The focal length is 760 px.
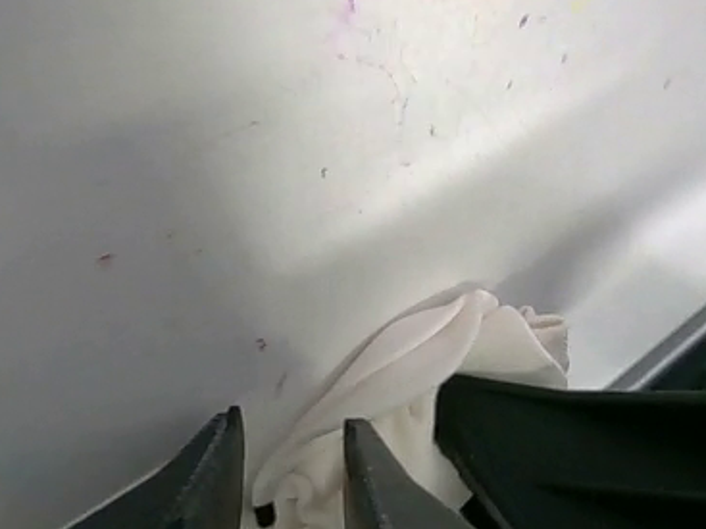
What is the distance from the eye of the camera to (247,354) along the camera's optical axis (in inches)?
5.84

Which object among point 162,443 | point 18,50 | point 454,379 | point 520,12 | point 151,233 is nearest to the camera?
point 18,50

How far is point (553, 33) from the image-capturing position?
0.570 ft

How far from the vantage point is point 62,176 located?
0.343 ft

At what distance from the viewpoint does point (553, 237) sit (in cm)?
21.9

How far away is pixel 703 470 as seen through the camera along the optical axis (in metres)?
0.16

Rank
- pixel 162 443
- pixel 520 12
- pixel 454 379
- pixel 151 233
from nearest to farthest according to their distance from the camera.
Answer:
pixel 151 233, pixel 162 443, pixel 520 12, pixel 454 379

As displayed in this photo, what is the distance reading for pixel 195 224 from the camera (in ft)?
0.41

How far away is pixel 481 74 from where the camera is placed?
0.16 m

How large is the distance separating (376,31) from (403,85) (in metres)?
0.01

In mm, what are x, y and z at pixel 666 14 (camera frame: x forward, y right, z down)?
(206, 82, -65)

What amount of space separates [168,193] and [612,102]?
0.444 feet

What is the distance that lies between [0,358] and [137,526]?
4.0 cm

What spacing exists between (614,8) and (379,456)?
128 mm

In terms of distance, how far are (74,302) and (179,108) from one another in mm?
34

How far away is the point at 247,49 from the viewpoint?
118 mm

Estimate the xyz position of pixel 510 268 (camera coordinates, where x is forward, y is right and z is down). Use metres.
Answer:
(0.209, 0.043, 0.001)

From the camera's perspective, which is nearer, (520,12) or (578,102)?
(520,12)

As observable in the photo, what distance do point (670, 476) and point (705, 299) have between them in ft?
0.74

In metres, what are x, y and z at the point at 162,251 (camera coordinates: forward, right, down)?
(0.122, -0.031, -0.002)

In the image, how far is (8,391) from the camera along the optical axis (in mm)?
113

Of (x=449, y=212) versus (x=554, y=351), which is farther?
(x=554, y=351)

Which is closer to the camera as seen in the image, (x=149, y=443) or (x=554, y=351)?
(x=149, y=443)
